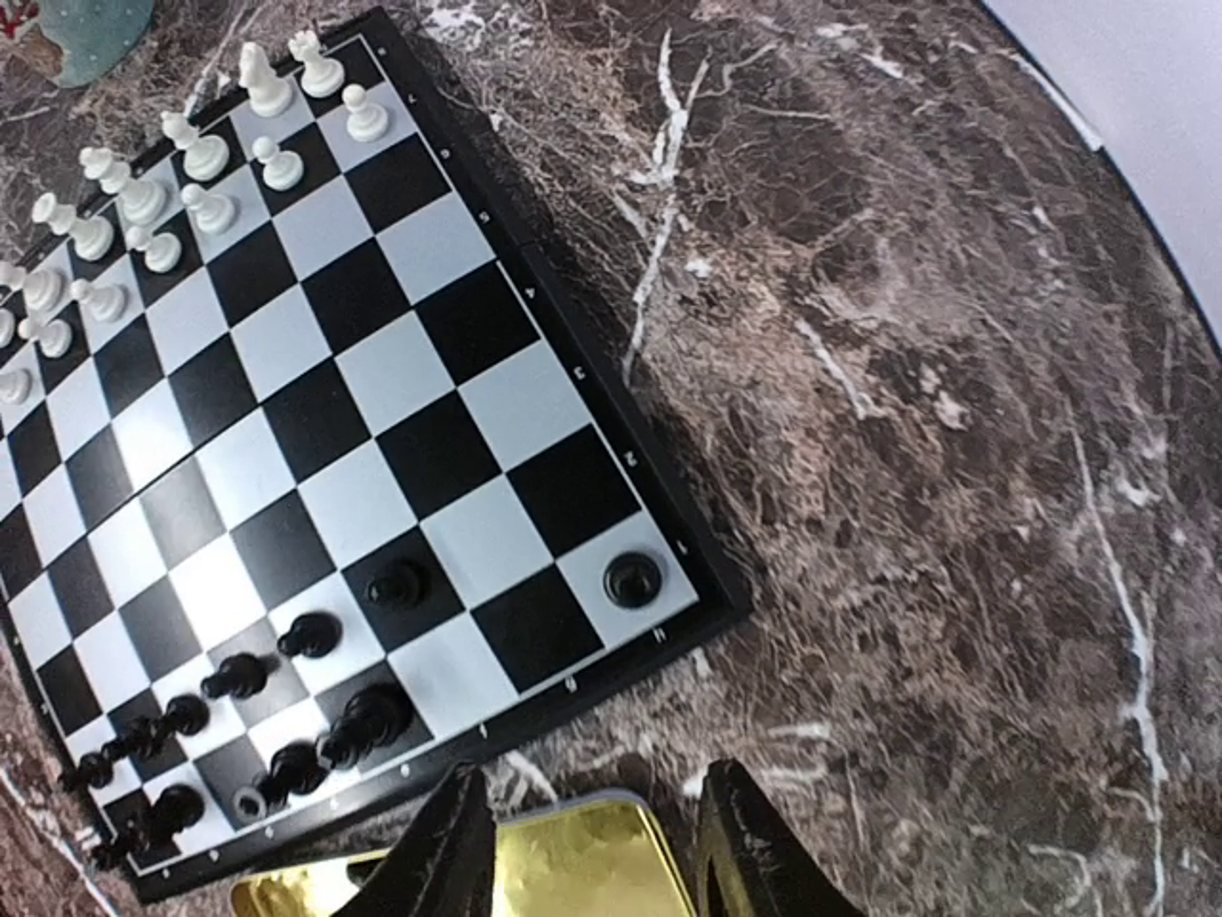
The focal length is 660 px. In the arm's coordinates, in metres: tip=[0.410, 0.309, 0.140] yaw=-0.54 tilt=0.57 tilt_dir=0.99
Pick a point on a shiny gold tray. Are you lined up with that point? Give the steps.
Shiny gold tray: at (587, 858)
Where the gripper would land: (590, 670)
Offset right in the image ≈ -0.002 m
Offset up in the image ≈ -0.075 m
Image right, in the arm's axes = (cos(yaw), sin(yaw)) = (cos(-0.54), sin(-0.54)) = (0.858, -0.514)
Image up, in the arm's axes = (-sin(yaw), cos(yaw)) = (0.514, 0.858)
Move = offset right * image right + offset up * image up = -0.002 * (0.858, -0.514) + (-0.075) * (0.514, 0.858) = (-0.040, -0.063) m
Target = tip + move = (0.410, 0.309) + (-0.040, -0.063) = (0.370, 0.246) m
Length of the move = sqrt((-0.040)^2 + (-0.063)^2) = 0.075 m
Lined up (within 0.02 m)? 0.075 >= 0.02, so no
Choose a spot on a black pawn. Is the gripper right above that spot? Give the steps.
Black pawn: at (312, 639)
Where the gripper would land: (590, 670)
Offset right in the image ≈ -0.088 m
Offset up in the image ≈ 0.009 m
Image right, in the arm's axes = (cos(yaw), sin(yaw)) = (cos(-0.54), sin(-0.54)) = (0.858, -0.514)
Image up, in the arm's axes = (-sin(yaw), cos(yaw)) = (0.514, 0.858)
Move = offset right * image right + offset up * image up = -0.088 * (0.858, -0.514) + 0.009 * (0.514, 0.858) = (-0.071, 0.053) m
Target = tip + move = (0.410, 0.309) + (-0.071, 0.053) = (0.339, 0.362) m
Length of the move = sqrt((-0.071)^2 + 0.053^2) = 0.089 m
Lined up (within 0.02 m)? 0.089 >= 0.02, so no
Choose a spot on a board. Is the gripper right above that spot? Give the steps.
Board: at (363, 383)
Where the gripper would land: (590, 670)
Offset right in the image ≈ -0.074 m
Offset up in the image ≈ 0.092 m
Image right, in the arm's axes = (cos(yaw), sin(yaw)) = (cos(-0.54), sin(-0.54)) = (0.858, -0.514)
Image up, in the arm's axes = (-sin(yaw), cos(yaw)) = (0.514, 0.858)
Move = offset right * image right + offset up * image up = -0.074 * (0.858, -0.514) + 0.092 * (0.514, 0.858) = (-0.016, 0.117) m
Target = tip + move = (0.410, 0.309) + (-0.016, 0.117) = (0.394, 0.426) m
Length of the move = sqrt((-0.016)^2 + 0.117^2) = 0.118 m
Lined up (within 0.02 m)? 0.118 >= 0.02, so no
